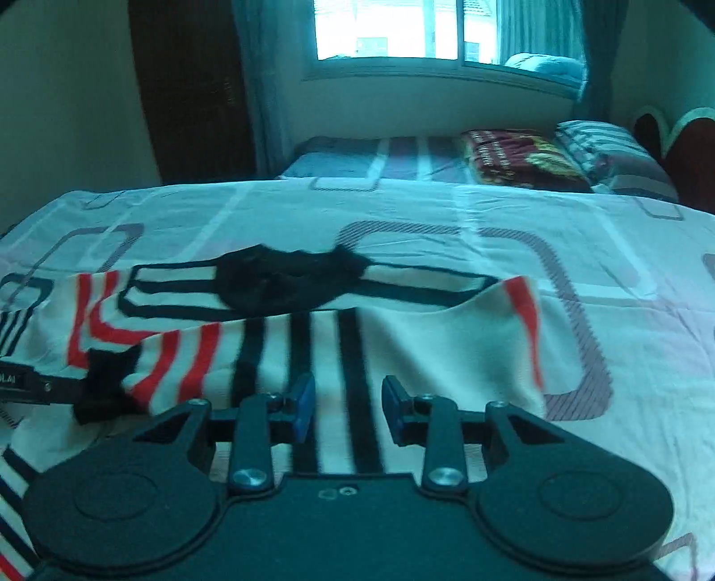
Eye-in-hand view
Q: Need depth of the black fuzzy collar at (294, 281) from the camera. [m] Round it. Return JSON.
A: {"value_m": 0.31}
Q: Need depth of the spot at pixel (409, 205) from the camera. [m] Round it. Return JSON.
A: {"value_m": 0.43}
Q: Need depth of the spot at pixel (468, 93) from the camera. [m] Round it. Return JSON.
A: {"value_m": 1.49}
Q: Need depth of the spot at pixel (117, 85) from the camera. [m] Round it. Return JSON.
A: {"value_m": 1.47}
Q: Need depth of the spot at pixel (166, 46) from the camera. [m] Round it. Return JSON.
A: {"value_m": 1.42}
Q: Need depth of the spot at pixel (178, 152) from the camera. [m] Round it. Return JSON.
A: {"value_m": 1.96}
